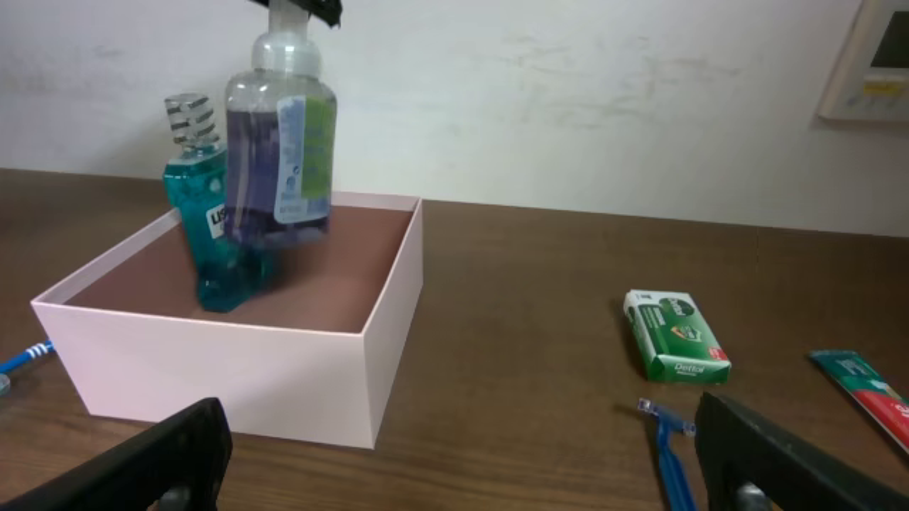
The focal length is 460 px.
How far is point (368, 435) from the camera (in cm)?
27.8
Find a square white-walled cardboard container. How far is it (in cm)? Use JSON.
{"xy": [301, 382], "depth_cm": 25.9}
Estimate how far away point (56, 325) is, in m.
0.26
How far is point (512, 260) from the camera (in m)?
0.50
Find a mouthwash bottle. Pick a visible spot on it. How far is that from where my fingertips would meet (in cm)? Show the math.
Where the fingertips would meet: pixel (449, 422), depth: about 9.5 cm
Mouthwash bottle: pixel (235, 270), depth: about 38.5 cm
Forward = object depth - fingertip depth = 38.5 - 9.5 = 29.0 cm
Right of the fingertips: about -18.0 cm
Down from the fingertips: about -2.1 cm
Straight-line distance = sqrt(forward^2 + right^2 + down^2) = sqrt(29.0^2 + (-18.0)^2 + (-2.1)^2) = 34.2 cm
